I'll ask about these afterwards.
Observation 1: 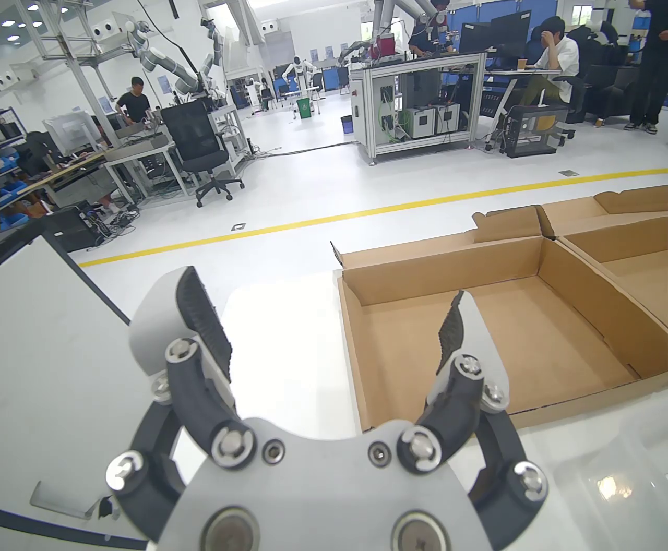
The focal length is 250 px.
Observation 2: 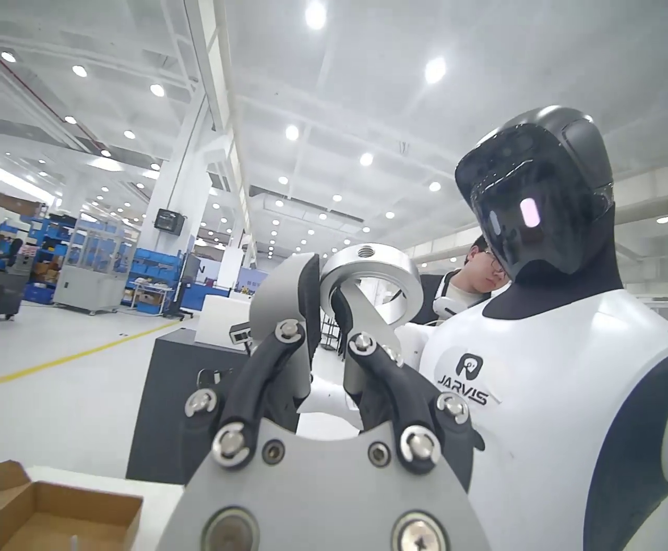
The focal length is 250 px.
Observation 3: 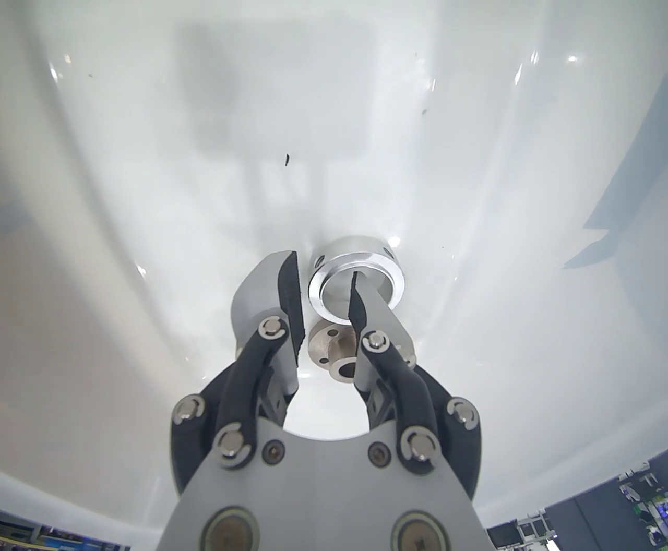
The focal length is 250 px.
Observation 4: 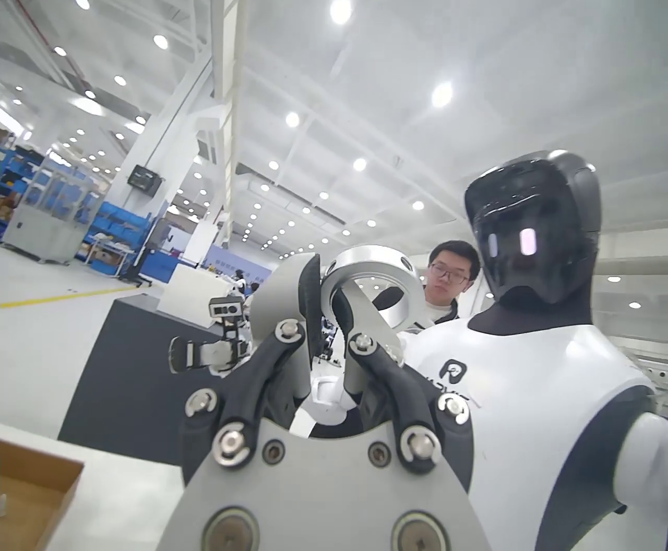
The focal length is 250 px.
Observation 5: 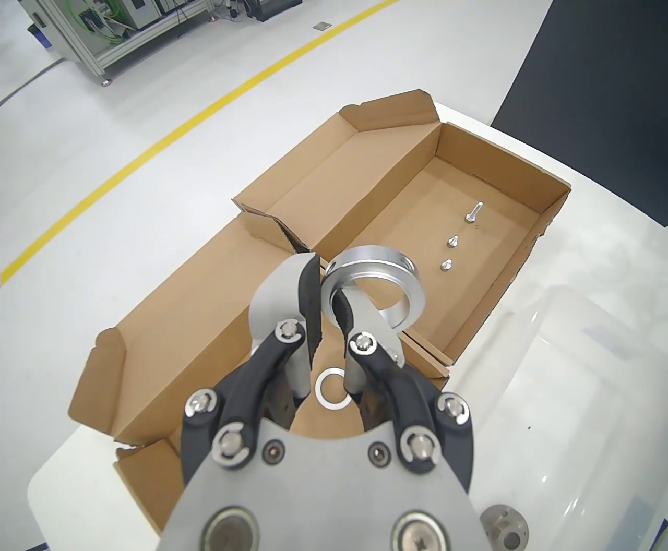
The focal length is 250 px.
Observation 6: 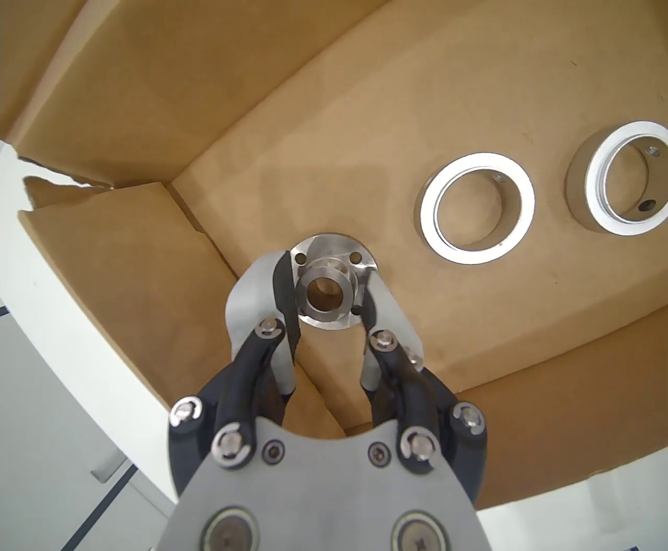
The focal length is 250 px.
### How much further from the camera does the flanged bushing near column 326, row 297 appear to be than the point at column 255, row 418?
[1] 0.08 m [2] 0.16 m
[1] 0.08 m

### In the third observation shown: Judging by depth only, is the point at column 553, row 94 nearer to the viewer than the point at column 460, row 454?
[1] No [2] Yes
[1] No

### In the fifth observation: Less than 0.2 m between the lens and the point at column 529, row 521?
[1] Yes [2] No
[2] No

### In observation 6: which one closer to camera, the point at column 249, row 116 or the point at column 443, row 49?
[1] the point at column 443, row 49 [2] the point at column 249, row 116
[1] the point at column 443, row 49

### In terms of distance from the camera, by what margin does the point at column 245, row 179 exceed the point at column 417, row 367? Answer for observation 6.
0.05 m

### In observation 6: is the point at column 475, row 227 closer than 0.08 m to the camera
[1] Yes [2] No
[2] No

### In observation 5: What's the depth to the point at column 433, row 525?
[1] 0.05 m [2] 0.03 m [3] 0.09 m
[1] 0.05 m

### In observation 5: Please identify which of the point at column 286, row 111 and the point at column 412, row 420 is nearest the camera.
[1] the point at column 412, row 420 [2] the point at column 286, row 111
[1] the point at column 412, row 420

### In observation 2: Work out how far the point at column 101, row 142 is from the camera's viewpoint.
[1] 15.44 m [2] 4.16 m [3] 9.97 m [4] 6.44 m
[4] 6.44 m

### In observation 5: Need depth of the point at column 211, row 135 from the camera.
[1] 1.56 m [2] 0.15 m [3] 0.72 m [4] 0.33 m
[1] 1.56 m

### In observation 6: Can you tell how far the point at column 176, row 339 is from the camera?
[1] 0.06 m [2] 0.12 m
[2] 0.12 m

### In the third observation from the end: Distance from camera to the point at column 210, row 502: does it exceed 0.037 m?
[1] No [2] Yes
[2] Yes

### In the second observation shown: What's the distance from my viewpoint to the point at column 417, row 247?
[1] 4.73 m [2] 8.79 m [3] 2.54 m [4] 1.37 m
[2] 8.79 m

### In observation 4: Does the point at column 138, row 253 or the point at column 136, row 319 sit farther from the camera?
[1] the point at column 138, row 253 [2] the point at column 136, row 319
[1] the point at column 138, row 253

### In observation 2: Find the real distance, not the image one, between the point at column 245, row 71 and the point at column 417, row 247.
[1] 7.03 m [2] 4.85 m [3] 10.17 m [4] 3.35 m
[1] 7.03 m

